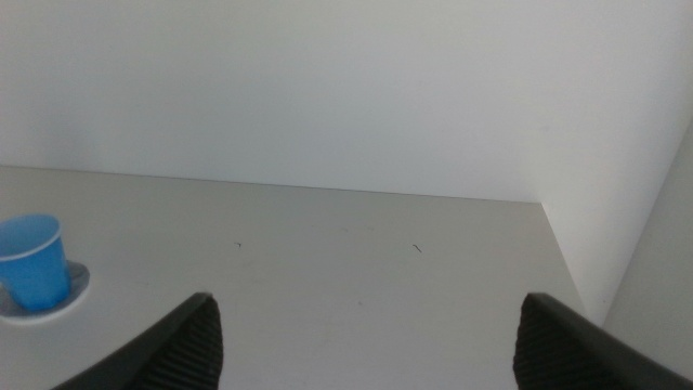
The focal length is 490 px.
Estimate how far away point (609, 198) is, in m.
0.667
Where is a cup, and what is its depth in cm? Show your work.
Pixel: (31, 260)
Opposite edges: (26, 215), (39, 311)
Size in the image = sqrt((39 - 26)**2 + (311 - 215)**2) = 97 px
Actual size ~ 9.2 cm
Distance from the camera = focal length * actual size / size in the image = 490 * 9.2 / 97 = 46.5 cm
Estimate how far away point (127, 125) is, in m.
0.669
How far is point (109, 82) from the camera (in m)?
0.638
